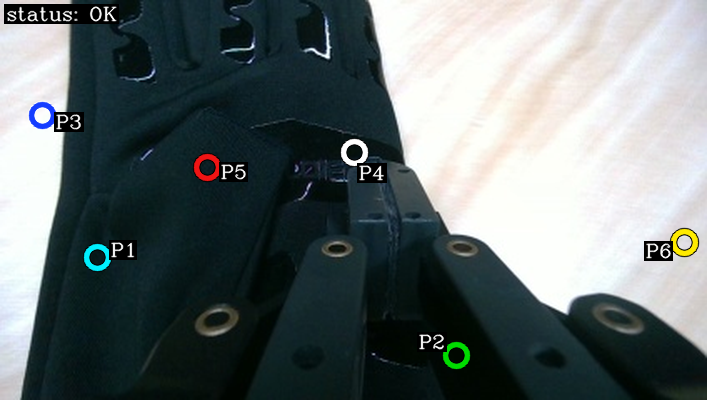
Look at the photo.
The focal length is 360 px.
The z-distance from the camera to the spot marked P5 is 98 mm.
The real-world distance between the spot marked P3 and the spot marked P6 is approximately 217 mm.
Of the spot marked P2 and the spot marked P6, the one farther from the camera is the spot marked P6.
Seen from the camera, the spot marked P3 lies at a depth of 107 mm.
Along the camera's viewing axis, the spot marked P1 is 89 mm out.
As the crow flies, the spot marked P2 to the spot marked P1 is 86 mm.
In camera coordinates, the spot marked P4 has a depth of 107 mm.
